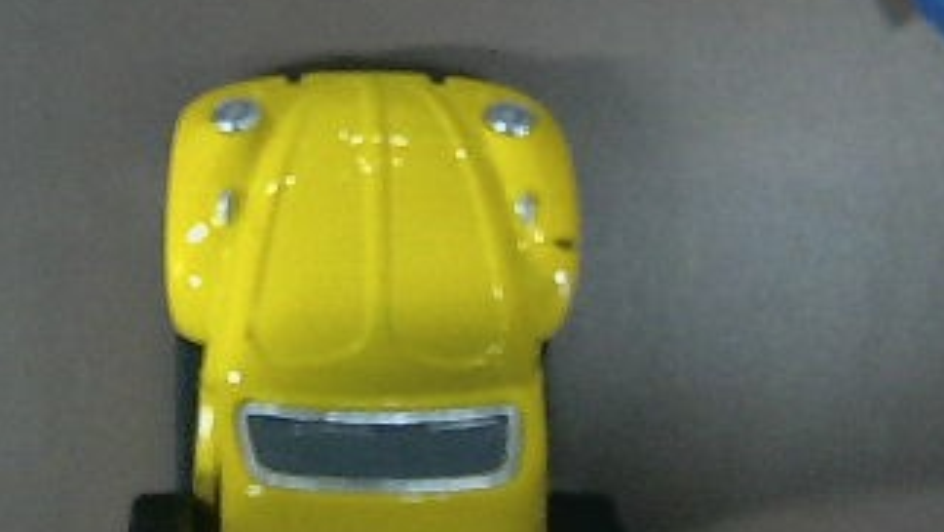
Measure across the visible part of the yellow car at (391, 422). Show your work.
Real size ≈ 3.8 cm
Edge pixels: (194, 422), (547, 422)
Apparent size = 547 − 194 = 353 px
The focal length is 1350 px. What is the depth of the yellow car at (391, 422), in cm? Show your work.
Depth = focal length × real size ÷ apparent size = 1350 × 3.8 ÷ 353 = 14.5 cm
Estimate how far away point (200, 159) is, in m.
0.156
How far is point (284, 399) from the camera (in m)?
0.142
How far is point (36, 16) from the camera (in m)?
0.175
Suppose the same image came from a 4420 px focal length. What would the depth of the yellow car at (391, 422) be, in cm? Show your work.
Depth = focal length × real size ÷ apparent size = 4420 × 3.8 ÷ 353 = 47.6 cm
